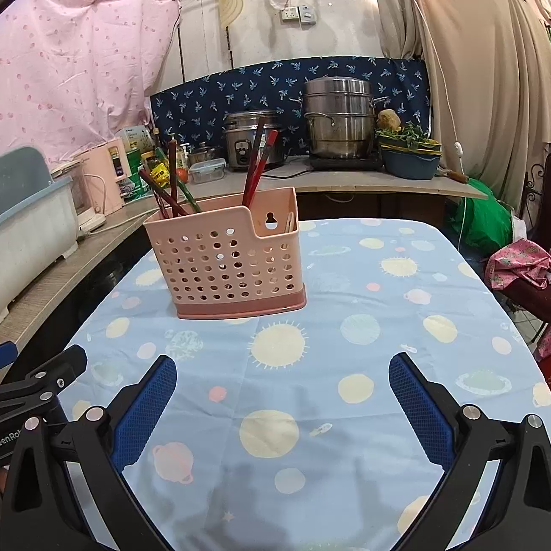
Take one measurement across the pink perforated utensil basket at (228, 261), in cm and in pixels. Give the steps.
Actual span ≈ 15.9 cm
Opposite edges: (218, 197), (235, 317)
Apparent span = √((235 − 218)² + (317 − 197)²) = 121 px
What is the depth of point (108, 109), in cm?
78.6
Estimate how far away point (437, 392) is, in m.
0.069
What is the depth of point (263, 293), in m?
0.328
